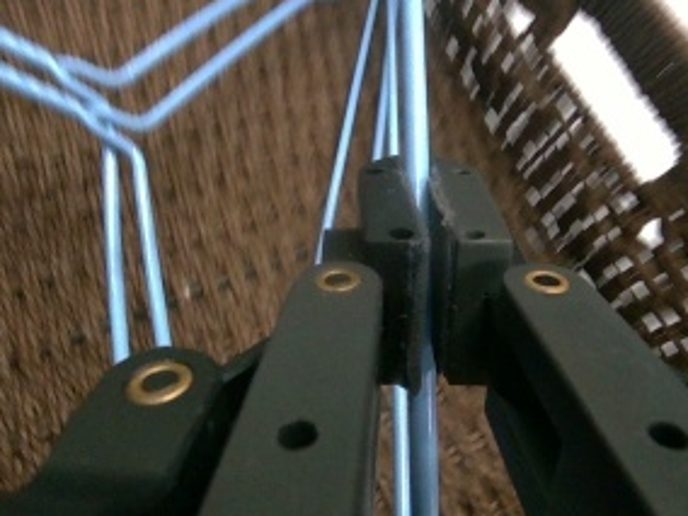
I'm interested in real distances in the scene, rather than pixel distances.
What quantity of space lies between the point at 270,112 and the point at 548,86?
0.432 ft

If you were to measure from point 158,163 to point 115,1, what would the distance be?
9.4cm

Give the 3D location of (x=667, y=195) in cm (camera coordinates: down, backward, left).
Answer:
(-2.5, -20.1, -12.9)

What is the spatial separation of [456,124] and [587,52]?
0.07 metres

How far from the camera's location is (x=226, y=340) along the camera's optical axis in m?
0.21

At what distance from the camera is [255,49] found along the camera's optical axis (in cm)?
26.7

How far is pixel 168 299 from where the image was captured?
0.690ft

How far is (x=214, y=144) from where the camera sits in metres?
0.24

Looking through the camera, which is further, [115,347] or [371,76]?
[371,76]

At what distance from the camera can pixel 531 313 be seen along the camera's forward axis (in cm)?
7.1

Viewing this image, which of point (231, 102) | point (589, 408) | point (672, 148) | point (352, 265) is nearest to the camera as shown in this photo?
point (589, 408)

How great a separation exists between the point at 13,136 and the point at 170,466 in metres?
0.22

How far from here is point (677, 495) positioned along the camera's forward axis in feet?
0.15

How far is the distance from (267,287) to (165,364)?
15.3cm

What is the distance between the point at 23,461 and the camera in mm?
178

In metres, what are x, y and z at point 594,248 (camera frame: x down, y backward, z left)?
(-0.004, -0.236, -0.116)

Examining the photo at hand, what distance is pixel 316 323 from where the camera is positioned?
71 mm

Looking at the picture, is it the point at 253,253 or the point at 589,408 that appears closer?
the point at 589,408

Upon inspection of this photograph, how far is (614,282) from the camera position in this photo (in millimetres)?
231

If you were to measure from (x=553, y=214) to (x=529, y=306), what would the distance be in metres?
0.20

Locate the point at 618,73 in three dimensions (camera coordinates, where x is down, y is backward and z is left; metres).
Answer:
(-0.076, -0.207, -0.113)

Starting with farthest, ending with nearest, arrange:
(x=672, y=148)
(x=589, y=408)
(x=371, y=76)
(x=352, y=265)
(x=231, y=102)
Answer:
(x=371, y=76) → (x=231, y=102) → (x=672, y=148) → (x=352, y=265) → (x=589, y=408)

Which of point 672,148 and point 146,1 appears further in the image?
point 146,1
